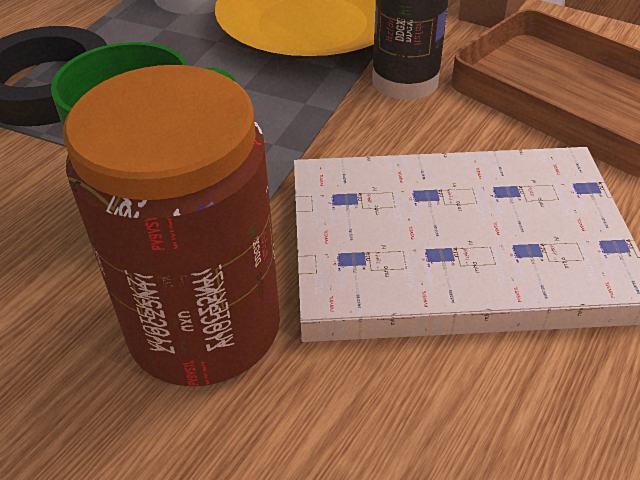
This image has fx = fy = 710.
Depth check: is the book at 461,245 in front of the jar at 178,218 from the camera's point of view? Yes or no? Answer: No.
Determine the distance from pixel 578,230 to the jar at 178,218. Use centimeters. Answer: About 26.3 centimetres apart.
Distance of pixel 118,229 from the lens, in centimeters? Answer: 29.8 centimetres or so.
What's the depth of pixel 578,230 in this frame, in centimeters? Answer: Depth: 43.8 centimetres.
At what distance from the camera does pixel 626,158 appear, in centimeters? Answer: 49.8 centimetres from the camera.
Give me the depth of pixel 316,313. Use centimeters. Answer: Somewhere near 39.6 centimetres.
